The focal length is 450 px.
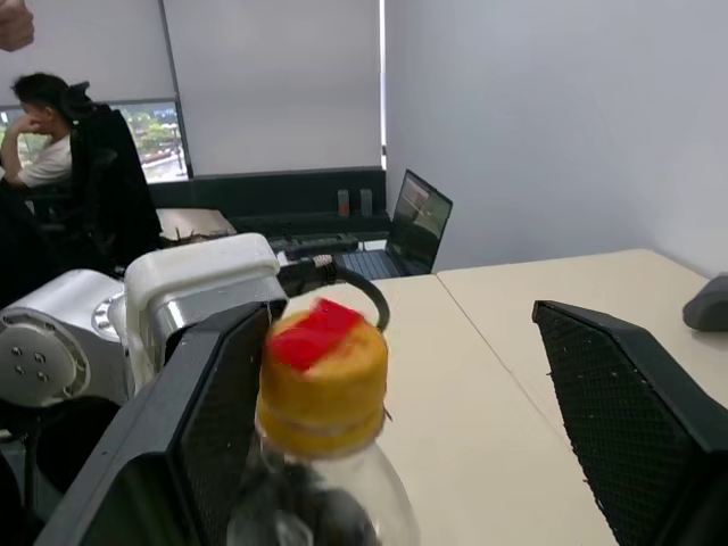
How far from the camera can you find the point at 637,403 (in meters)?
0.07

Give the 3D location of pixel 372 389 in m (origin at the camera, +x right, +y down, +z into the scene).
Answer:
(0.003, 0.026, 0.101)

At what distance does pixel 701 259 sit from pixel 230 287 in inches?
31.18

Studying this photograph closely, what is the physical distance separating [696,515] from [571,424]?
2.8 cm

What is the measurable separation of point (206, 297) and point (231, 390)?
55mm

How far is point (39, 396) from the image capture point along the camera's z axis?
233 mm

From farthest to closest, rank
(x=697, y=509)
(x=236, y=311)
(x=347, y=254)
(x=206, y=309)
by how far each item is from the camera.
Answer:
(x=347, y=254), (x=206, y=309), (x=236, y=311), (x=697, y=509)

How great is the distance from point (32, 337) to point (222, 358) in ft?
0.65

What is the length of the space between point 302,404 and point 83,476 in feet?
0.15

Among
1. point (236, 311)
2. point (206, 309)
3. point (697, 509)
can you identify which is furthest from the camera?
point (206, 309)

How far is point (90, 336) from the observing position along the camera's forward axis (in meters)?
0.21

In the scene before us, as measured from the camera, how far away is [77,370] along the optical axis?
0.22 meters

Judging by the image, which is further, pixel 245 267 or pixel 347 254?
pixel 347 254

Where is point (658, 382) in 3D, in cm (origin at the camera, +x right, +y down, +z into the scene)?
(4.4, 1.6, 6.6)

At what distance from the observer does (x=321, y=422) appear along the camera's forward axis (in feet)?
0.32

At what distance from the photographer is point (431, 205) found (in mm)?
914

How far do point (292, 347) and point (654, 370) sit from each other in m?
0.07

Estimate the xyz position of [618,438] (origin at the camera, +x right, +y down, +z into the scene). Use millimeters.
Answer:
(42, 27, 72)

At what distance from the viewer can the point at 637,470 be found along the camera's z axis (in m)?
0.07

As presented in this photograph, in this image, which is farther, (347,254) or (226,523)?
(347,254)

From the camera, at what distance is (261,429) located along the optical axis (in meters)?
0.11

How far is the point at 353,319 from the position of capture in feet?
0.36

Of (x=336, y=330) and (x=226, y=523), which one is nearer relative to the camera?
(x=226, y=523)
